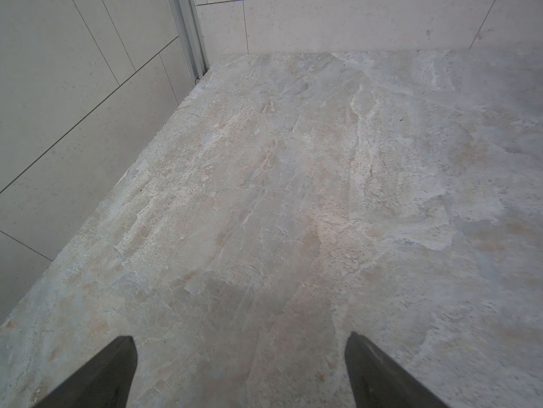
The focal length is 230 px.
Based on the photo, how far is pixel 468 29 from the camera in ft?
1.058

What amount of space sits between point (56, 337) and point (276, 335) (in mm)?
163

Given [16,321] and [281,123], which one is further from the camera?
[281,123]

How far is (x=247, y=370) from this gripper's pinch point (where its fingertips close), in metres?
0.057

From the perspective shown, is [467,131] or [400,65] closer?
[467,131]

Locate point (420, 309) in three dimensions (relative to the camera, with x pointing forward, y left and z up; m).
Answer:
(0.151, -0.090, -0.061)

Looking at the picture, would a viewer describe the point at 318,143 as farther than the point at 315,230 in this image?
Yes

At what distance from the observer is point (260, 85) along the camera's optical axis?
0.331 meters

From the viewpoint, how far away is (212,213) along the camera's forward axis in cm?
20.3

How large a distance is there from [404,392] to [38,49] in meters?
0.346

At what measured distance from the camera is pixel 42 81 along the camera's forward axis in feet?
0.662

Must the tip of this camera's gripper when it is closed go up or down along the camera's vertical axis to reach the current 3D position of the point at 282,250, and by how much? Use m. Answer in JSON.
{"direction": "up", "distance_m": 0.020}

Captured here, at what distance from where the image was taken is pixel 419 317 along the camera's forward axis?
5.84 inches

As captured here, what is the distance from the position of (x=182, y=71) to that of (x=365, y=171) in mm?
332

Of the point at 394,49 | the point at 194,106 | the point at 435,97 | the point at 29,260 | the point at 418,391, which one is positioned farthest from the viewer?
the point at 394,49

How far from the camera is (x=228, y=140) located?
0.863ft

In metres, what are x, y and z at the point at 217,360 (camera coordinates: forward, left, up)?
(0.136, 0.034, -0.092)

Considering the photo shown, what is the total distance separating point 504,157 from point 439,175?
55 mm

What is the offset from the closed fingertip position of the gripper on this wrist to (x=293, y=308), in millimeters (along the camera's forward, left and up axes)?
(61, -26, -12)

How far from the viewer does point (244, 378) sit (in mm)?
131

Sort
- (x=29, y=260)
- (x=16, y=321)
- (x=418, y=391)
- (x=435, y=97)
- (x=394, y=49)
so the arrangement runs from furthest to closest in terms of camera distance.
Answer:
(x=394, y=49), (x=435, y=97), (x=29, y=260), (x=16, y=321), (x=418, y=391)

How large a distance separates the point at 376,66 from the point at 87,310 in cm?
40.9

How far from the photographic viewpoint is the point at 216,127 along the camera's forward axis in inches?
11.11

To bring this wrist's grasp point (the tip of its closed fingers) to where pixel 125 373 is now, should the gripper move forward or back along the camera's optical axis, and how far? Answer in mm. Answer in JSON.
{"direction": "back", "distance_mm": 17}

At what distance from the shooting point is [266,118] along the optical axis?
28.0 cm

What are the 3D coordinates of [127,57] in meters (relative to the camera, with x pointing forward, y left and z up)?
(0.285, 0.191, 0.180)

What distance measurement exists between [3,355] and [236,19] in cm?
46.7
